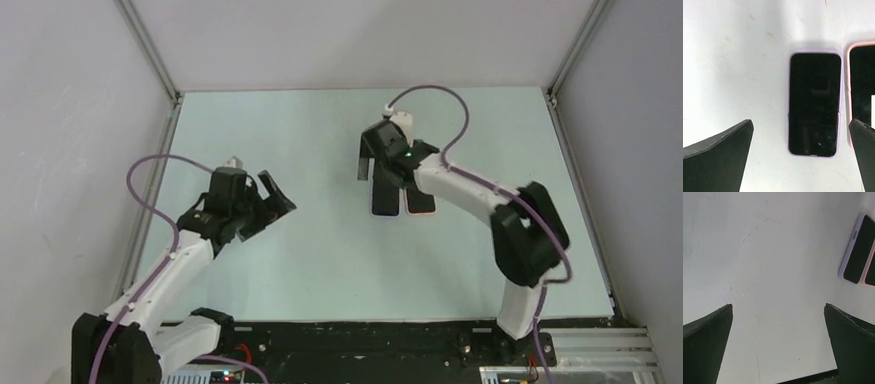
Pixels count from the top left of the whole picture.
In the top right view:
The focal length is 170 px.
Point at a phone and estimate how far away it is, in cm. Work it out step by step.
Position in the image: (814, 103)
Opposite edges: (811, 155), (816, 52)
Size in the image = √((816 - 811)² + (155 - 52)²) = 103 px
Physical size ≈ 15.2 cm
Distance = focal length × physical size / size in the image = 170 × 15.2 / 103 = 25.1 cm
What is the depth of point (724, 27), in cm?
25.5
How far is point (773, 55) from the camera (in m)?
0.252
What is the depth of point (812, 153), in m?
0.255
